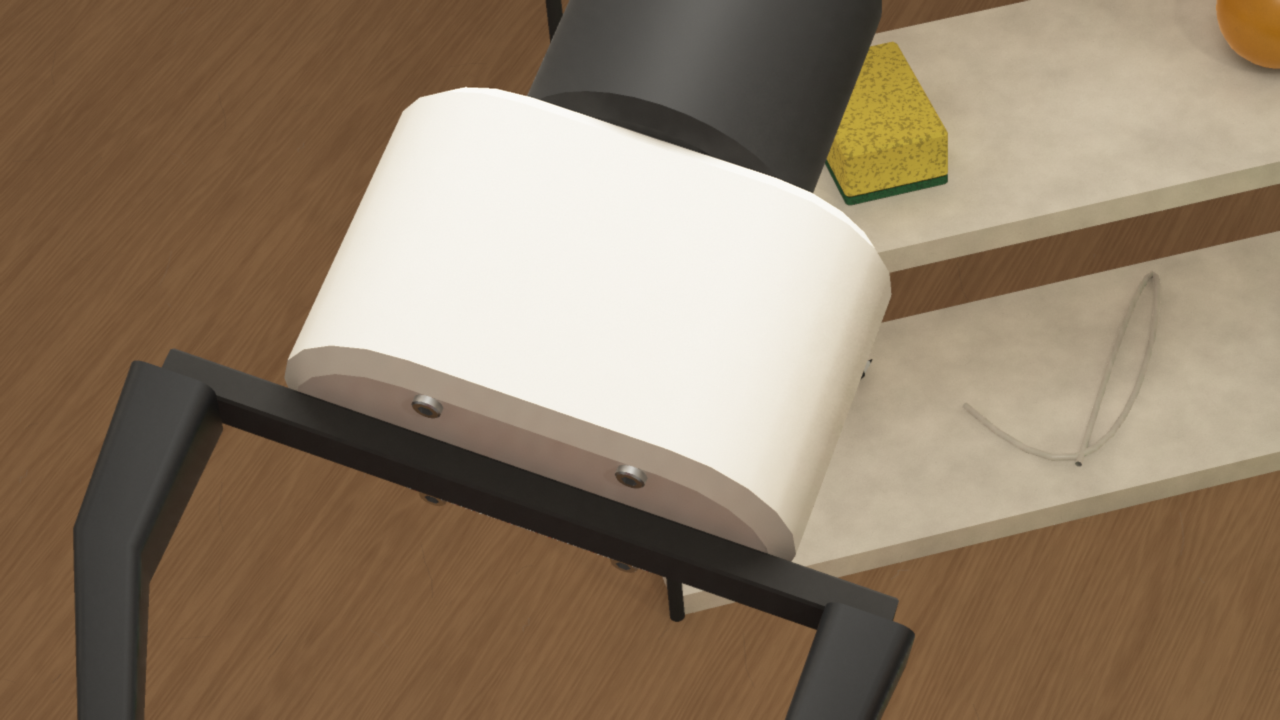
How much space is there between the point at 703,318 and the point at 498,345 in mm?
33

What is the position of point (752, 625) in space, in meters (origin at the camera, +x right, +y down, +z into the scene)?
(0.071, 0.168, 1.936)

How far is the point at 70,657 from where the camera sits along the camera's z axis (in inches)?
77.07

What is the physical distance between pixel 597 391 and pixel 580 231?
28mm

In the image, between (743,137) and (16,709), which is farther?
(16,709)

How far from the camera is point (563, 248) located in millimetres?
488

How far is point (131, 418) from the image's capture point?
48.7 centimetres

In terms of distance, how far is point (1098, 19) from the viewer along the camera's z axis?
1.946 metres

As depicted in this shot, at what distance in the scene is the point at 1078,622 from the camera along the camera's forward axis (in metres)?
1.918

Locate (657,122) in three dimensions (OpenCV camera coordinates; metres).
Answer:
(0.003, -0.039, 0.498)

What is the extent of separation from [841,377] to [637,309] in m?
0.036

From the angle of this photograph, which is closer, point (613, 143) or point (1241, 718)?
point (613, 143)

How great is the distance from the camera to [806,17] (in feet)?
1.679

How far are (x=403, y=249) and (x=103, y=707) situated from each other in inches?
3.38

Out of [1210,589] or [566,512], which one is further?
[1210,589]

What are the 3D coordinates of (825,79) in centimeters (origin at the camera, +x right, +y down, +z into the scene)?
(3.1, -4.7, 51.5)

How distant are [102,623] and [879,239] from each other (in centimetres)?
135.0

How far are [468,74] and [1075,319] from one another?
555mm

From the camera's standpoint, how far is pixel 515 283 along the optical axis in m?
0.485

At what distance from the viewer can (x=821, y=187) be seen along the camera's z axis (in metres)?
1.840

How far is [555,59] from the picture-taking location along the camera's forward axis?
51.3cm
